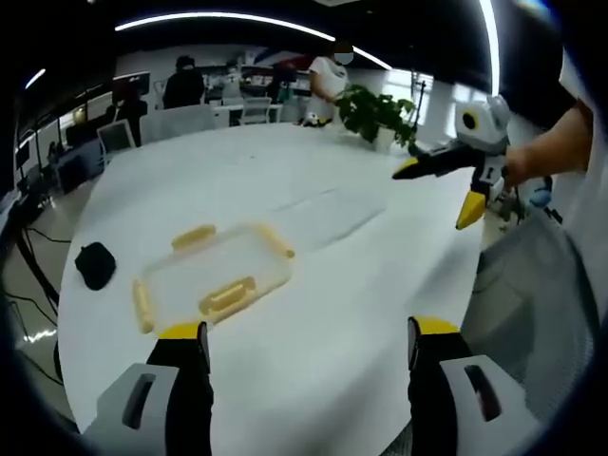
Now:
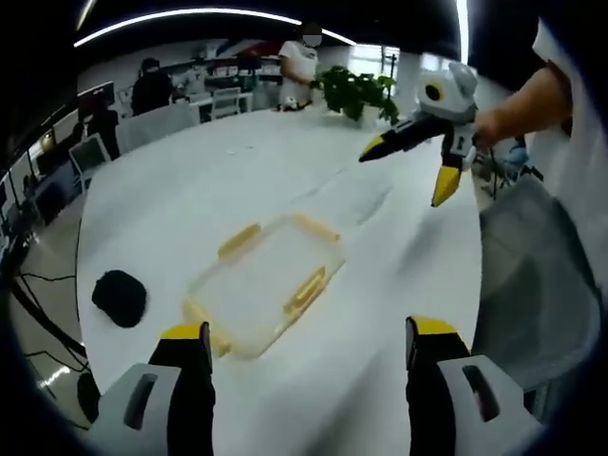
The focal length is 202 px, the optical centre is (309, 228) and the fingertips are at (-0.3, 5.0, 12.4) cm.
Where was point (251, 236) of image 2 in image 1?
[205, 236]
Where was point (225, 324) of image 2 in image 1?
[160, 308]
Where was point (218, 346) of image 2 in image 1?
[145, 322]
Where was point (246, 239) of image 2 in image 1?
[199, 239]
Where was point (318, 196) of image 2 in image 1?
[289, 211]
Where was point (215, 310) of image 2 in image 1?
[159, 294]
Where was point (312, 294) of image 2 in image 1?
[237, 301]
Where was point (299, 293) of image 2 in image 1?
[215, 296]
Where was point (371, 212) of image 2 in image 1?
[345, 234]
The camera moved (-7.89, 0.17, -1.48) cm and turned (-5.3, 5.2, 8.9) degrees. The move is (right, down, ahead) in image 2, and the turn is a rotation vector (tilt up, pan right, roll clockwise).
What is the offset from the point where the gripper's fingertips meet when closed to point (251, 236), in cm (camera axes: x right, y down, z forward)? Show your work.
In image 1: (205, 236)
Lens distortion: too large to triangulate
Depth by eye ≈ 23.2 cm
Right of the camera ≈ -6.9 cm
Down from the camera ≈ 0.9 cm
From the fingertips = (right, down, depth) - fingertips = (-6.9, 0.9, 23.2) - (-0.3, 5.0, 12.4) = (-6.6, -4.1, 10.8) cm
Is that point where the fingertips would close? no
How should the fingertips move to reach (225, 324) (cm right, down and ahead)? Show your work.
In image 1: (160, 308)
Lens distortion: too large to triangulate
Depth by eye ≈ 17.0 cm
Right of the camera ≈ -8.2 cm
Down from the camera ≈ 9.4 cm
From the fingertips = (right, down, depth) - fingertips = (-8.2, 9.4, 17.0) - (-0.3, 5.0, 12.4) = (-7.9, 4.4, 4.6) cm
Is that point where the fingertips would close? no
